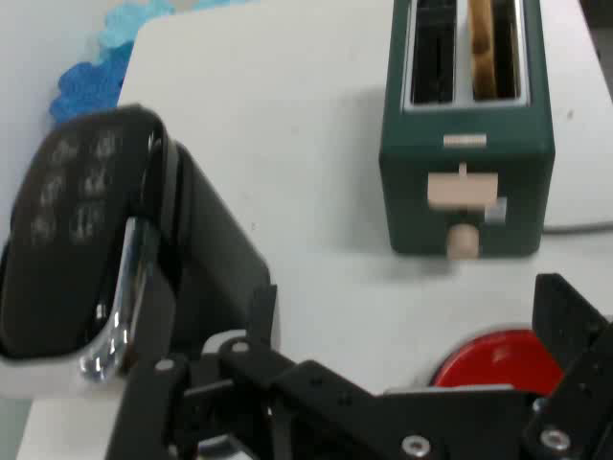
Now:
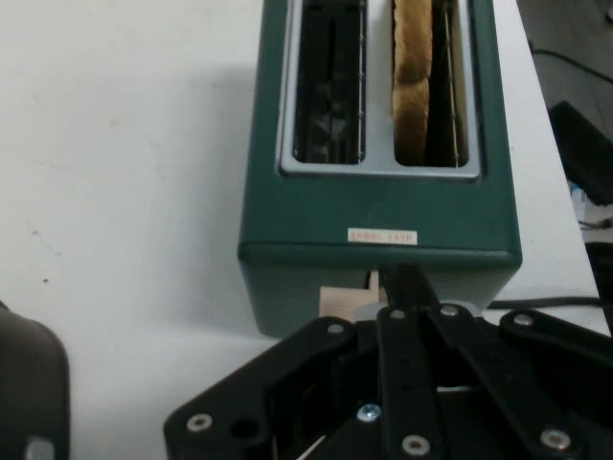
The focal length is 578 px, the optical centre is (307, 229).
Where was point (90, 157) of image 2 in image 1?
[277, 151]
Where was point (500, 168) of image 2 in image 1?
[542, 99]
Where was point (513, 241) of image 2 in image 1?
[549, 136]
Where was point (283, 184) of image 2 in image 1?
[405, 119]
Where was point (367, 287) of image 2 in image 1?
[457, 173]
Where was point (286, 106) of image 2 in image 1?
[406, 78]
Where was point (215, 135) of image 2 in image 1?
[359, 132]
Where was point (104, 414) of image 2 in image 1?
[292, 300]
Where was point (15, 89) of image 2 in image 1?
[228, 114]
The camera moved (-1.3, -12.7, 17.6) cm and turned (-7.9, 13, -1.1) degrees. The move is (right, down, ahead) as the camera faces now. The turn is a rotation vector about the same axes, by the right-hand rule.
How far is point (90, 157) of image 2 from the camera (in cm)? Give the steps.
Same point in image 1: (277, 151)
Lens distortion: small
With the camera's turn undone = (277, 151) rotated by (7.9, -13, 1.1) degrees = (141, 61)
Shift in y = 61 − 157 = -96 px
Pixels from centre = 61 − 229 = -168 px
Depth = (focal length × move down − pixels from centre × move ahead) / shift = (578 × (-12.7) − (-168) × 17.6) / (-96) = (-7340.6 − (-2956.8)) / (-96) = -4383.8 / (-96) = 45.7 cm
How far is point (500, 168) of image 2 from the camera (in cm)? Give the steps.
Same point in image 1: (542, 99)
Lens distortion: small
With the camera's turn undone = (542, 99) rotated by (7.9, -13, 1.1) degrees = (409, 26)
Shift in y = 26 − 168 = -142 px
Pixels from centre = 26 − 229 = -203 px
Depth = (focal length × move down − pixels from centre × move ahead) / shift = (578 × (-12.7) − (-203) × 17.6) / (-142) = (-7340.6 − (-3572.8)) / (-142) = -3767.8 / (-142) = 26.5 cm
